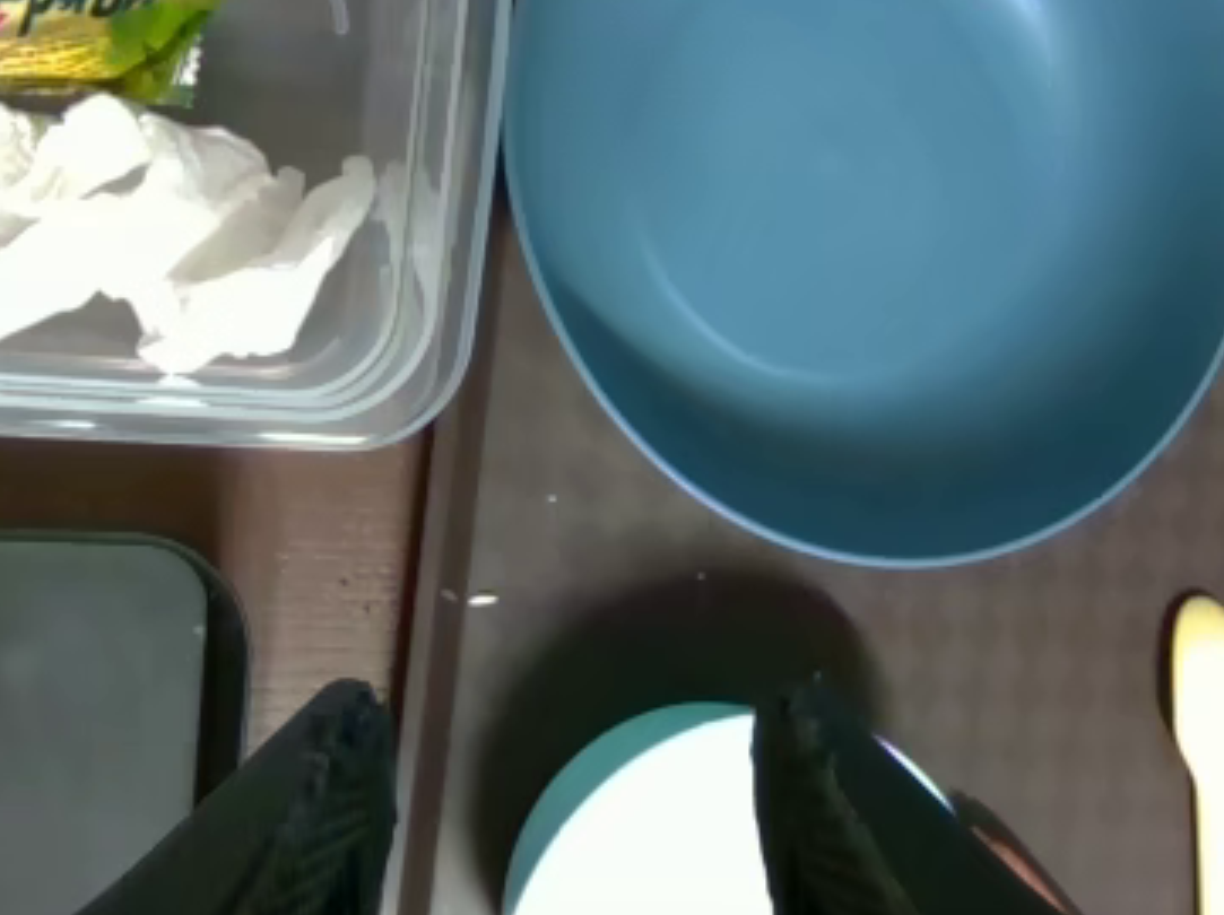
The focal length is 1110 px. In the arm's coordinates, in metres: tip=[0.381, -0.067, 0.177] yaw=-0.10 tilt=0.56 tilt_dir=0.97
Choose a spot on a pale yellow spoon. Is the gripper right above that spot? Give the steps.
Pale yellow spoon: pixel (1218, 693)
Where the gripper would land: (345, 511)
Gap right in the picture ≈ 0.263 m
Gap up in the picture ≈ -0.062 m
Picture right, in the arm's axes = (cos(yaw), sin(yaw)) = (cos(-0.10), sin(-0.10)) = (0.995, -0.100)
Picture up, in the arm's axes = (-sin(yaw), cos(yaw)) = (0.100, 0.995)
Move = gap right × picture right + gap up × picture up = 0.263 × (0.995, -0.100) + (-0.062) × (0.100, 0.995) = (0.255, -0.088) m
New position = tip + move = (0.381, -0.067) + (0.255, -0.088) = (0.636, -0.155) m
Distance to move = √(0.255² + (-0.088)²) = 0.270 m
Lined up (within 0.02 m)? 0.270 ≥ 0.02, so no
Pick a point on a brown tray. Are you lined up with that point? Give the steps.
Brown tray: pixel (608, 608)
Where the gripper would land: (345, 511)
Gap right in the picture ≈ 0.068 m
Gap up in the picture ≈ -0.026 m
Picture right, in the arm's axes = (cos(yaw), sin(yaw)) = (cos(-0.10), sin(-0.10)) = (0.995, -0.100)
Picture up, in the arm's axes = (-sin(yaw), cos(yaw)) = (0.100, 0.995)
Move = gap right × picture right + gap up × picture up = 0.068 × (0.995, -0.100) + (-0.026) × (0.100, 0.995) = (0.065, -0.033) m
New position = tip + move = (0.381, -0.067) + (0.065, -0.033) = (0.446, -0.100) m
Distance to move = √(0.065² + (-0.033)²) = 0.073 m
Lined up (within 0.02 m)? 0.073 ≥ 0.02, so no
